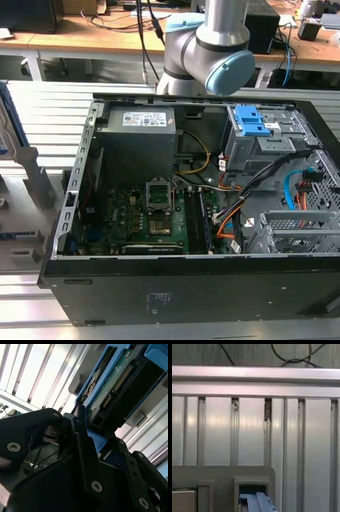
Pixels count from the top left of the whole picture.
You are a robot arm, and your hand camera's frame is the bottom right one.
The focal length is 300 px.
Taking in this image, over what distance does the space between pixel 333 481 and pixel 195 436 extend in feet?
0.576

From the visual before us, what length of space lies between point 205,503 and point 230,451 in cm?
6.9

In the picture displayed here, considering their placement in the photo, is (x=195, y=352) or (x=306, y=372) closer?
(x=306, y=372)

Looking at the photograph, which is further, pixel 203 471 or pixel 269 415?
pixel 269 415

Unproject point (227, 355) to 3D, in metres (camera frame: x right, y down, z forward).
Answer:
(-0.118, -0.293, 1.228)

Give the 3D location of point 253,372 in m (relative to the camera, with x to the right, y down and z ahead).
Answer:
(-0.003, -0.066, 0.363)

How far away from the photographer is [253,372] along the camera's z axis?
14.28 inches

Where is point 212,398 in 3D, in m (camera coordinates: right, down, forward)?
(-0.052, -0.035, 0.360)

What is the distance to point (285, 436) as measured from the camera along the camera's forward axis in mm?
359

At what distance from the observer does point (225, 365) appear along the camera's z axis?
1222 millimetres

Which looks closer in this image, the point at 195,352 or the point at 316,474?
the point at 316,474

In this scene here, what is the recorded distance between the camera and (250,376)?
0.361 metres

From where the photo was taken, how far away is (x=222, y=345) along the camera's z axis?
1230mm

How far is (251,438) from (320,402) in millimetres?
95

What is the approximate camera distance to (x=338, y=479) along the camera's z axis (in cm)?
35.9

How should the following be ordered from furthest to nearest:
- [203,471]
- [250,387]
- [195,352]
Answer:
[195,352], [250,387], [203,471]

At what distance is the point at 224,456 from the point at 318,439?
0.115 meters

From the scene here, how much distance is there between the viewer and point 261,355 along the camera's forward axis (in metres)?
1.236

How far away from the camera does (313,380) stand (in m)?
0.367

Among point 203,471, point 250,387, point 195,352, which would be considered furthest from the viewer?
point 195,352

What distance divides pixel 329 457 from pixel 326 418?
0.155 feet

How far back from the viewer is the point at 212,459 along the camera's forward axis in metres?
0.351
